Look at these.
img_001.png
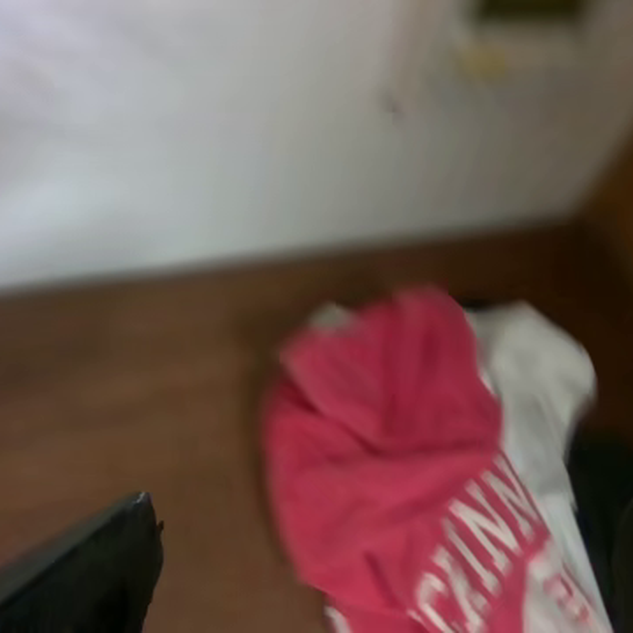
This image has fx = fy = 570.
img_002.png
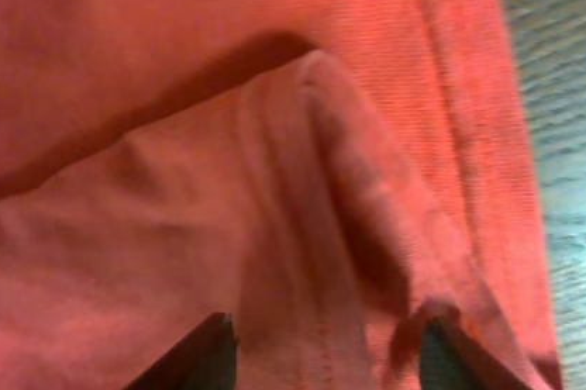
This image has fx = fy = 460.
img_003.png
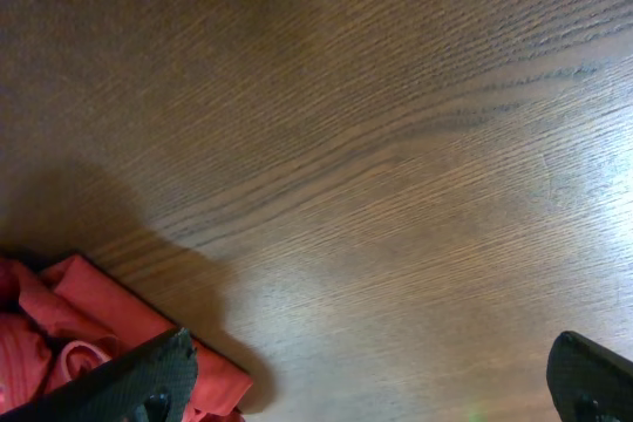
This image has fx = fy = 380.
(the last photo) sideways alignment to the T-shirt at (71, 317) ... 214 mm left
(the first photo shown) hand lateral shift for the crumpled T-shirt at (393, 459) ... 2 mm right
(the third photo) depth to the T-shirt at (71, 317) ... 267 mm
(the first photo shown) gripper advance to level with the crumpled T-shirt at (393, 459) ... 181 mm
